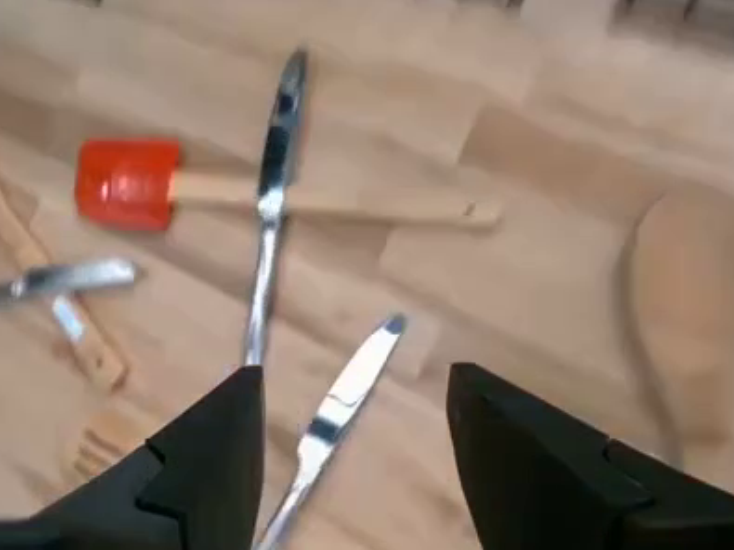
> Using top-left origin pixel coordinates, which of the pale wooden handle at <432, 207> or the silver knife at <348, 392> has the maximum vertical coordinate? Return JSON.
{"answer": "the silver knife"}
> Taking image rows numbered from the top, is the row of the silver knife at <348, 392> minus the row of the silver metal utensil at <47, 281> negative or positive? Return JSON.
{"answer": "positive"}
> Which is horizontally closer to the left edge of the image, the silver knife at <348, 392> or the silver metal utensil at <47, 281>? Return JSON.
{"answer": "the silver metal utensil"}
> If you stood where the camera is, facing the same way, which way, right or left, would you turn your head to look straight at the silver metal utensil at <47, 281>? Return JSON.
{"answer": "left"}
